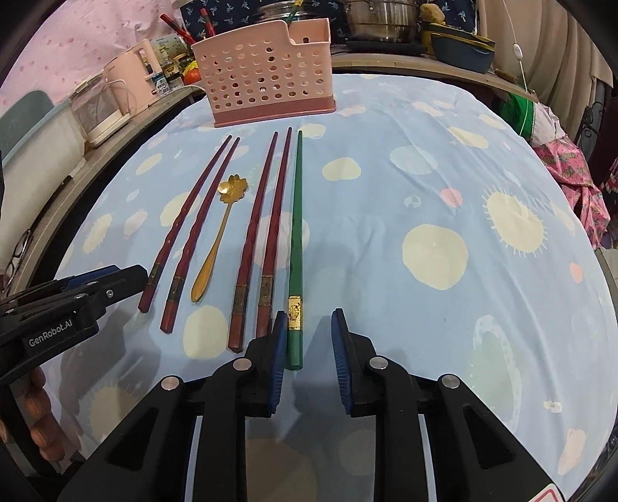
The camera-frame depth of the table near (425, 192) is 16.6 centimetres.
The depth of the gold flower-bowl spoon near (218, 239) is 17.0 centimetres.
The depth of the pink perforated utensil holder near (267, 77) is 24.3 centimetres.
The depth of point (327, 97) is 27.1 centimetres.
